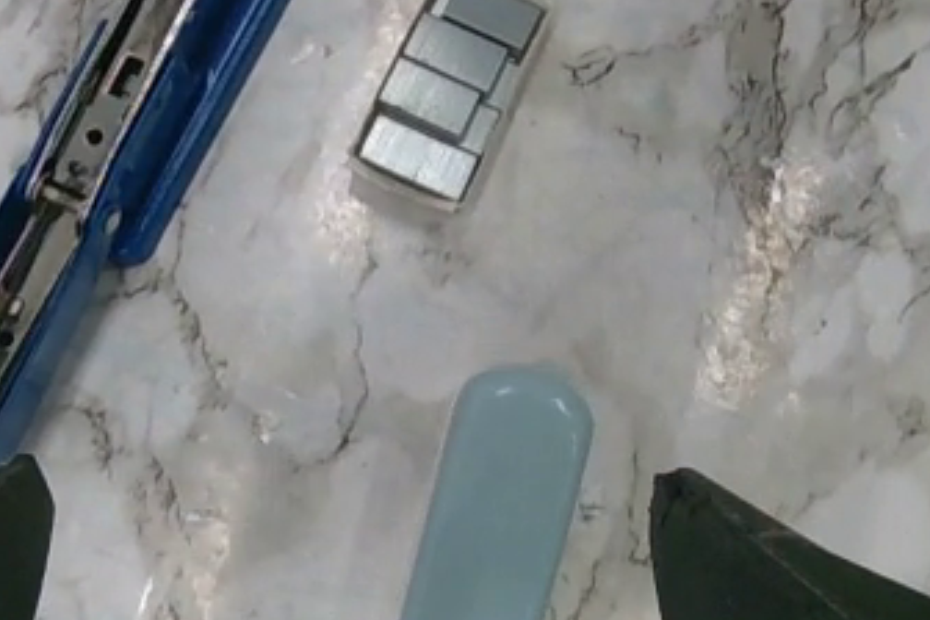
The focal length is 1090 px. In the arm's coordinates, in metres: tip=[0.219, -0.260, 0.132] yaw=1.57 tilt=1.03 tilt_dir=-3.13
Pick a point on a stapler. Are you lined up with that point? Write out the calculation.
Stapler: at (153, 84)
Going straight down, the gripper lands at: (378, 511)
Offset right in the picture ≈ -0.048 m
Offset up in the picture ≈ 0.094 m
Picture right, in the arm's axes = (cos(yaw), sin(yaw)) = (cos(1.57), sin(1.57)) = (0.001, 1.000)
Picture up, in the arm's axes = (-sin(yaw), cos(yaw)) = (-1.000, 0.001)
Move = offset right × picture right + offset up × picture up = -0.048 × (0.001, 1.000) + 0.094 × (-1.000, 0.001) = (-0.094, -0.048) m
New position = tip + move = (0.219, -0.260) + (-0.094, -0.048) = (0.125, -0.308) m
Distance to move = √((-0.094)² + (-0.048)²) = 0.106 m
Lined up (within 0.02 m)? 0.106 ≥ 0.02, so no
